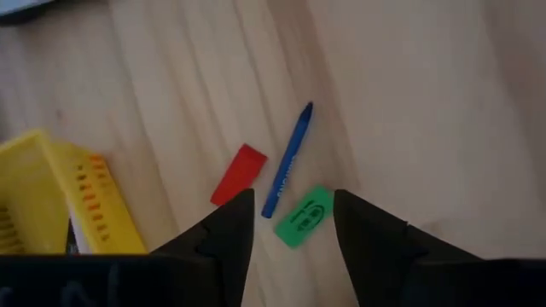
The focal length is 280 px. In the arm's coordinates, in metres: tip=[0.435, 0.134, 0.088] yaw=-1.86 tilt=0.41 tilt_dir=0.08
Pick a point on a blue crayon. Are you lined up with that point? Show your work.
Blue crayon: pixel (287, 160)
Spot straight below the gripper: (309, 185)
Error right in the image: about -0.016 m
Error up in the image: about 0.018 m
Image right, in the arm's axes = (cos(yaw), sin(yaw)) = (cos(-1.86), sin(-1.86)) = (-0.285, -0.958)
Image up, in the arm's axes = (-sin(yaw), cos(yaw)) = (0.958, -0.285)
Move = error right * image right + error up * image up = -0.016 * (-0.285, -0.958) + 0.018 * (0.958, -0.285) = (0.022, 0.010) m
Target = tip + move = (0.435, 0.134) + (0.022, 0.010) = (0.457, 0.144) m
Distance to move = sqrt(0.022^2 + 0.010^2) = 0.024 m
Lined up (within 0.02 m)? 0.024 >= 0.02, so no
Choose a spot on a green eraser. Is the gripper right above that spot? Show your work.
Green eraser: pixel (304, 217)
Spot straight below the gripper: (309, 185)
Error right in the image: about -0.004 m
Error up in the image: about -0.023 m
Image right, in the arm's axes = (cos(yaw), sin(yaw)) = (cos(-1.86), sin(-1.86)) = (-0.285, -0.958)
Image up, in the arm's axes = (-sin(yaw), cos(yaw)) = (0.958, -0.285)
Move = error right * image right + error up * image up = -0.004 * (-0.285, -0.958) + (-0.023) * (0.958, -0.285) = (-0.021, 0.010) m
Target = tip + move = (0.435, 0.134) + (-0.021, 0.010) = (0.414, 0.144) m
Distance to move = sqrt((-0.021)^2 + 0.010^2) = 0.023 m
Lined up (within 0.02 m)? 0.023 >= 0.02, so no
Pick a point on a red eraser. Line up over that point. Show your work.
Red eraser: pixel (239, 174)
Spot straight below the gripper: (309, 185)
Error right in the image: about -0.050 m
Error up in the image: about 0.008 m
Image right, in the arm's axes = (cos(yaw), sin(yaw)) = (cos(-1.86), sin(-1.86)) = (-0.285, -0.958)
Image up, in the arm's axes = (-sin(yaw), cos(yaw)) = (0.958, -0.285)
Move = error right * image right + error up * image up = -0.050 * (-0.285, -0.958) + 0.008 * (0.958, -0.285) = (0.022, 0.046) m
Target = tip + move = (0.435, 0.134) + (0.022, 0.046) = (0.457, 0.180) m
Distance to move = sqrt(0.022^2 + 0.046^2) = 0.051 m
Already lined up (within 0.02 m)? 0.051 >= 0.02, so no
